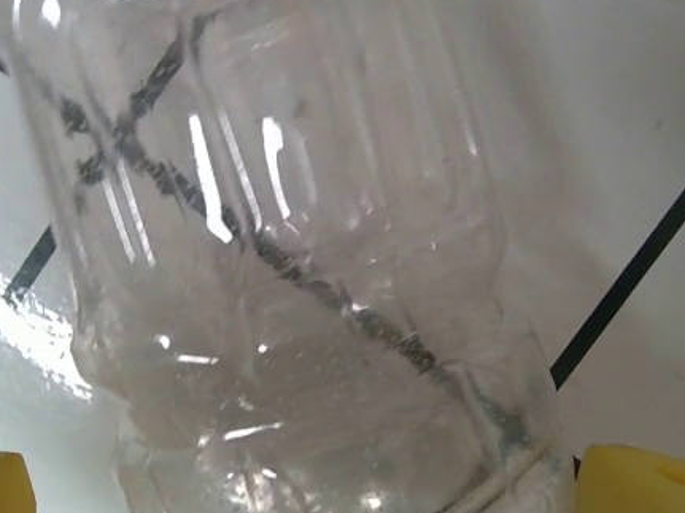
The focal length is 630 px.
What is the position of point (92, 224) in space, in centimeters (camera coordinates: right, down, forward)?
(-5.1, -0.6, 12.4)

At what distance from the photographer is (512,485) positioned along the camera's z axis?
0.425 ft

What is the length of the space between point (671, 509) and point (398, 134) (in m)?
0.078

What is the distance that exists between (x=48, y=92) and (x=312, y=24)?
2.17 inches

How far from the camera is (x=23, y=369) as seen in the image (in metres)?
0.125

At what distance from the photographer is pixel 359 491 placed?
0.128 m

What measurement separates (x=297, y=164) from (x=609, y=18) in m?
0.067

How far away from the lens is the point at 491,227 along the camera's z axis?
4.99 inches

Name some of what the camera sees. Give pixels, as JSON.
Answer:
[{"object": "clear bottle", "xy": [290, 229]}]

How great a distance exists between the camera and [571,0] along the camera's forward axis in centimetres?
12.5

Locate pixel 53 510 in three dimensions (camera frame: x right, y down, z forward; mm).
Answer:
(-61, 53, 127)

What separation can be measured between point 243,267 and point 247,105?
0.106ft

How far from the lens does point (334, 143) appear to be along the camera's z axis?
4.91 inches

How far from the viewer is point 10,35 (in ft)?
0.397

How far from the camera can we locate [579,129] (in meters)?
0.126
